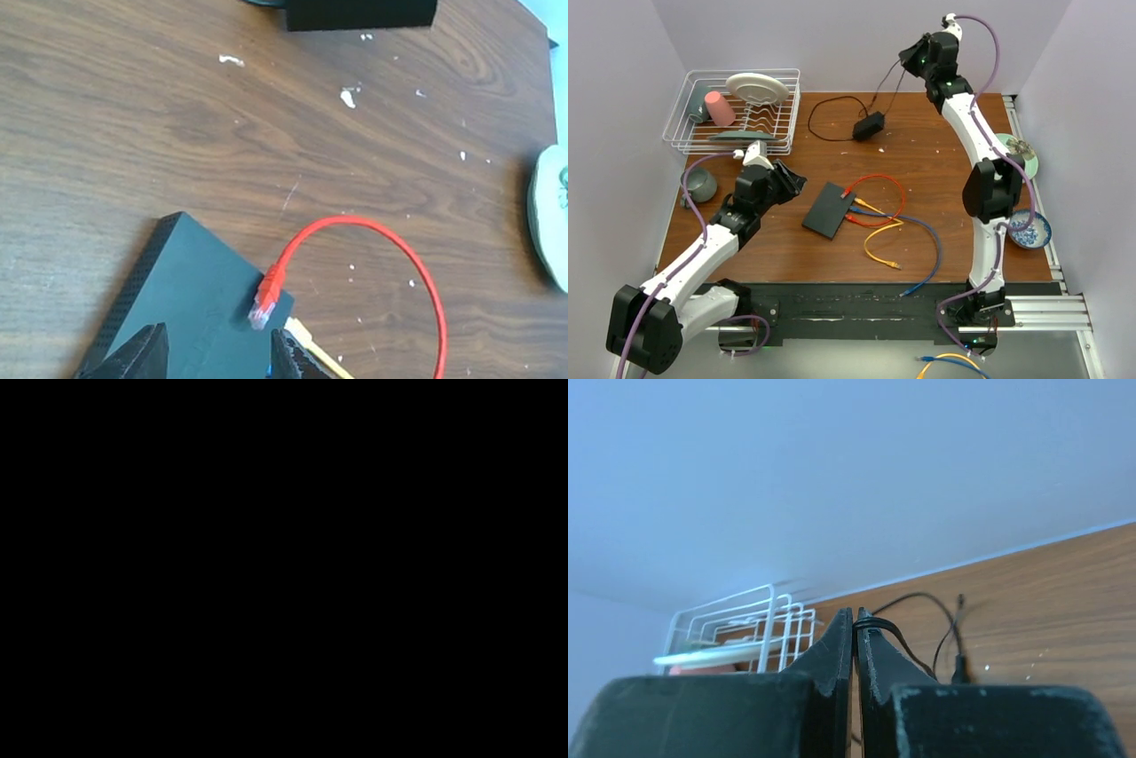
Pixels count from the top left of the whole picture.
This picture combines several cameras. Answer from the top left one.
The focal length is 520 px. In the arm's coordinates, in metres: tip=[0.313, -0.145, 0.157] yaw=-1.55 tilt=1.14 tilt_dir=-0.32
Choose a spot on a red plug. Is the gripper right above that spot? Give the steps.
Red plug: at (268, 299)
Going straight down, the gripper lands at: (54, 343)
Offset right in the image ≈ 0.113 m
Offset up in the image ≈ 0.027 m
Image right, in the arm's axes = (cos(yaw), sin(yaw)) = (cos(-1.55), sin(-1.55)) = (0.021, -1.000)
Image up, in the arm's axes = (-sin(yaw), cos(yaw)) = (1.000, 0.021)
Move = offset right × image right + offset up × image up = 0.113 × (0.021, -1.000) + 0.027 × (1.000, 0.021) = (0.029, -0.112) m
New position = tip + move = (0.313, -0.145) + (0.029, -0.112) = (0.342, -0.257) m
Length of the move = √(0.029² + (-0.112)²) = 0.116 m
Lined up (within 0.02 m)? 0.116 ≥ 0.02, so no
